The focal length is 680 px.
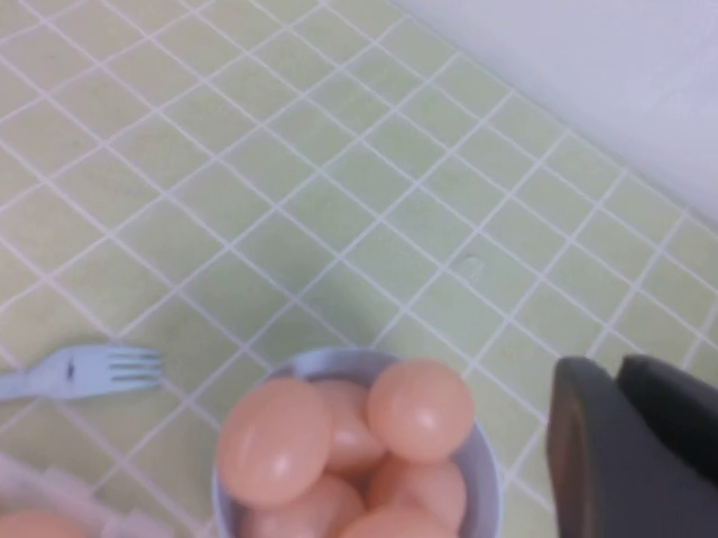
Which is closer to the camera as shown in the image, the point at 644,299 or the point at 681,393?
the point at 681,393

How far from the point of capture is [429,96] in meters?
0.47

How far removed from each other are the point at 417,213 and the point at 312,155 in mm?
76

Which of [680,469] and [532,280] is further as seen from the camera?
[532,280]

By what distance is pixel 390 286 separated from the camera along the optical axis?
1.273 feet

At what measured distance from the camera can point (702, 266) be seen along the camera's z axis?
443 mm

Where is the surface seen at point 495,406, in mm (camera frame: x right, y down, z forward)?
(78, 70, 364)

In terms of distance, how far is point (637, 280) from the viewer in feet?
1.40

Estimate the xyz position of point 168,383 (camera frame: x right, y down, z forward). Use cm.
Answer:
(-8.9, 5.3, 33.3)

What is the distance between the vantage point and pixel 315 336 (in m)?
0.36

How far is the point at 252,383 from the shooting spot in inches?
13.46

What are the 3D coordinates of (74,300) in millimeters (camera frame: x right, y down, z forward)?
(-140, 12, 347)

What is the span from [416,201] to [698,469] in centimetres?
34.4

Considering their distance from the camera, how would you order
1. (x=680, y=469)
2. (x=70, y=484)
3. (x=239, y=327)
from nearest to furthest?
(x=680, y=469) → (x=70, y=484) → (x=239, y=327)

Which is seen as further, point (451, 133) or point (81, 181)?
point (451, 133)

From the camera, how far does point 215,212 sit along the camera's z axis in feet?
1.28

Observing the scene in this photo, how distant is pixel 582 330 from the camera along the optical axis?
40.0 centimetres

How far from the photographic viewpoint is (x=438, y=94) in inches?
18.79

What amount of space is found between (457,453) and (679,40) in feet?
0.92

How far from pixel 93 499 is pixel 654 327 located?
32.2cm

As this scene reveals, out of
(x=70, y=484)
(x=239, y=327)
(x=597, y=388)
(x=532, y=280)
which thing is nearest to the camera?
(x=597, y=388)

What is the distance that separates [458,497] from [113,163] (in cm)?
26.5

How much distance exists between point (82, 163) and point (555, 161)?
30.4 cm
